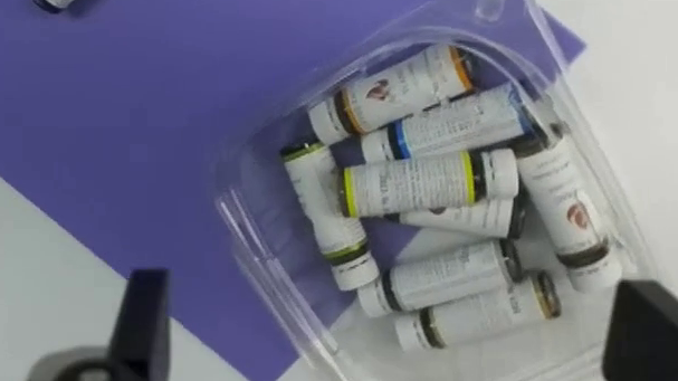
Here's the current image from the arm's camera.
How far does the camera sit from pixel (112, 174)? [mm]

I'd say 457 mm.

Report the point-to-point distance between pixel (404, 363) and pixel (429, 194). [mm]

They're about 115 mm apart.

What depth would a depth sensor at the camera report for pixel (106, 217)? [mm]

The camera is 468 mm from pixel (106, 217).

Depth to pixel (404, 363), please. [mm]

Pixel (404, 363) sits about 447 mm away.

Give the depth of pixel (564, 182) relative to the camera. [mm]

Depth: 377 mm.

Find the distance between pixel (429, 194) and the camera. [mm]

378 mm.

